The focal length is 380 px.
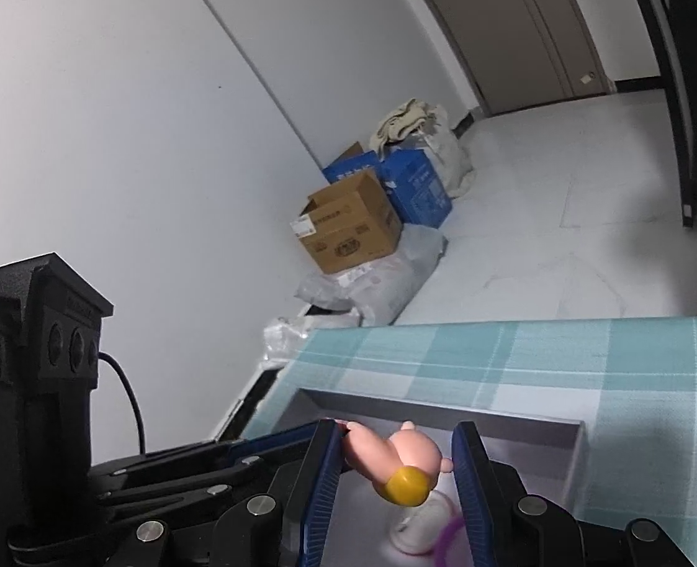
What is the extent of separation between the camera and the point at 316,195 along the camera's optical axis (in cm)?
125.2

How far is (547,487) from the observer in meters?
0.156

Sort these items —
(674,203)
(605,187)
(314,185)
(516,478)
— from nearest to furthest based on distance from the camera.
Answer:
(516,478), (674,203), (605,187), (314,185)

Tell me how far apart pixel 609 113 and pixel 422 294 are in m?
1.416

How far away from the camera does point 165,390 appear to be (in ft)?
3.045

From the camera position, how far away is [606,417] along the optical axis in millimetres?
168

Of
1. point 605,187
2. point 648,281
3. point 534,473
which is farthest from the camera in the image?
point 605,187

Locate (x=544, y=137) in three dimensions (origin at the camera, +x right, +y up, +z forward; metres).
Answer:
(0.894, 0.726, 1.560)

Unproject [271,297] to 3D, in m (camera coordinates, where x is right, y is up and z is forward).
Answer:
(-0.242, -0.039, 1.187)

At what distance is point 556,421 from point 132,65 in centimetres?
125.1

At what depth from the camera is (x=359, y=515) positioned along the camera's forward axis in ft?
0.684

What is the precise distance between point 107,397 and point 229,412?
0.375 m

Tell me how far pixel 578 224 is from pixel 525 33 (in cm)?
152.7

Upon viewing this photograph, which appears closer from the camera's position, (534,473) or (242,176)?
(534,473)

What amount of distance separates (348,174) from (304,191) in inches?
6.38

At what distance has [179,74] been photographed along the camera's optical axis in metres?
0.970

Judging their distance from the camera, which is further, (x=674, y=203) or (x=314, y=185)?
(x=314, y=185)

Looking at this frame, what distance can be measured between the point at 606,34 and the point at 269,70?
5.794ft

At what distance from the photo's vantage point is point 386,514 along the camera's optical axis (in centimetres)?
19.6

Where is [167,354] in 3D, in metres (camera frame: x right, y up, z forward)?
(-0.496, -0.177, 0.943)

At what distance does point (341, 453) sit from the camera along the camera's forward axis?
0.109 m

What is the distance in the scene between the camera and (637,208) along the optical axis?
865 millimetres

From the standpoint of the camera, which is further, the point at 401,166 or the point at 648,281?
the point at 401,166
